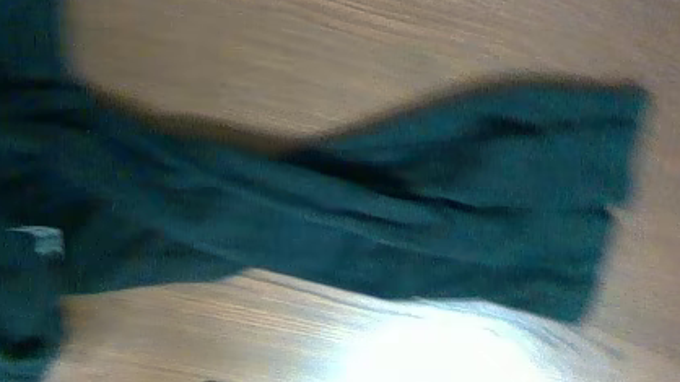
> Give me the depth of the point at (x=215, y=233).
Approximately 0.319 m
> Please determine whether the point at (x=357, y=225) is closer to the camera than the point at (x=667, y=286). Answer yes or no.
Yes
> Looking at this photo, what's the depth of the point at (x=176, y=374)?
Approximately 0.343 m
> I'd like the distance from the camera to the point at (x=46, y=199).
Approximately 0.304 m
> depth from camera for the point at (x=360, y=220)
Approximately 0.327 m
> The point at (x=176, y=374) and the point at (x=85, y=75): distance?
Approximately 0.199 m
> Guess how far the point at (x=85, y=75) is from the lens.
Approximately 0.311 m
